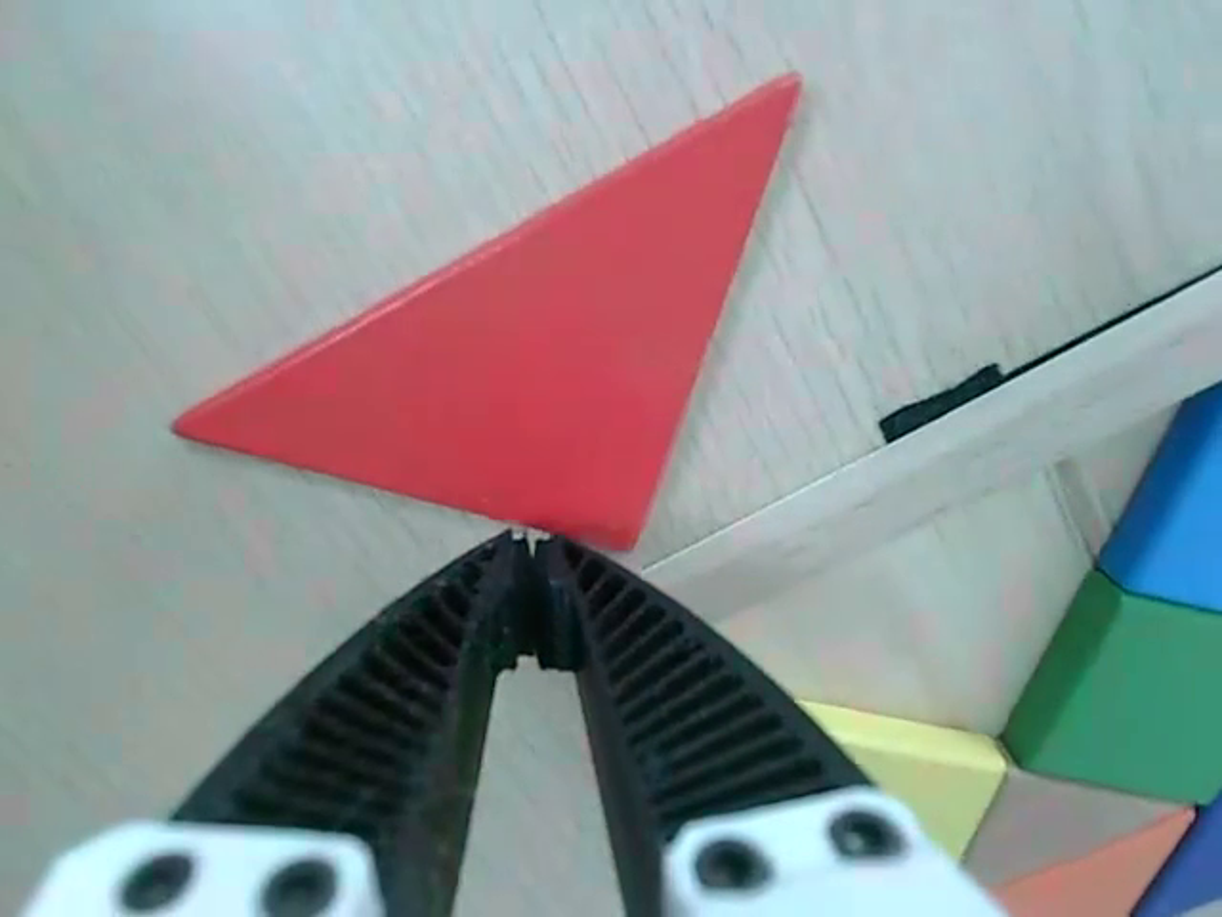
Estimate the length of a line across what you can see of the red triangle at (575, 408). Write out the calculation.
Physical size ≈ 4.9 cm
Endpoints: (483, 245), (643, 528)
Apparent size = √((643 − 483)² + (528 − 245)²) = 325 px
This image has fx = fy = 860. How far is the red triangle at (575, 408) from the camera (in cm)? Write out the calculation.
Depth = focal length × physical size ÷ apparent size = 860 × 4.9 ÷ 325 = 13.0 cm
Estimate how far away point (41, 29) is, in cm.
11.1
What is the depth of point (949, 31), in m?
0.113
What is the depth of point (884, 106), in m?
0.116
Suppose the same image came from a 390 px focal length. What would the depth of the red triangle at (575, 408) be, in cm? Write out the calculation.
Depth = focal length × physical size ÷ apparent size = 390 × 4.9 ÷ 325 = 5.9 cm
